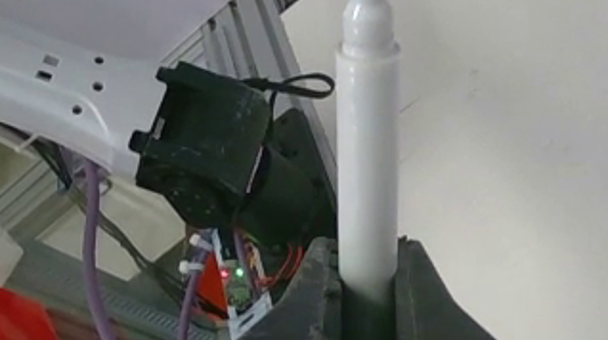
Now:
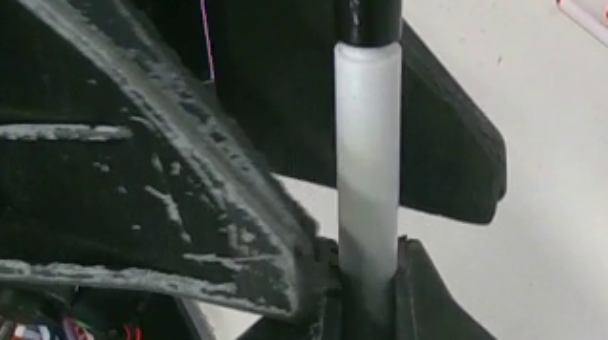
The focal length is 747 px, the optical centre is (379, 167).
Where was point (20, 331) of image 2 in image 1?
[194, 239]
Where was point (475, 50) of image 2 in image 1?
out of view
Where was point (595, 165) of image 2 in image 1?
out of view
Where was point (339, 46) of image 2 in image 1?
moved
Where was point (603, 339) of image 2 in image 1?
out of view
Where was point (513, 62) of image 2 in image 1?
out of view
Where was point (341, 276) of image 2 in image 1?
on the gripper
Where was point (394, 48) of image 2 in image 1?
moved
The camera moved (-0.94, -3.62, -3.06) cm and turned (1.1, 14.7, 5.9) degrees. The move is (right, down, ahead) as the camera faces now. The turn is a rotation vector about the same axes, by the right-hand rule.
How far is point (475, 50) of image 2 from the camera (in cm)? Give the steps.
Same point in image 1: out of view, so can't triangulate
Depth by eye ≈ 52.7 cm
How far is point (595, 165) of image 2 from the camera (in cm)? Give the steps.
Same point in image 1: out of view, so can't triangulate
Depth by eye ≈ 45.1 cm
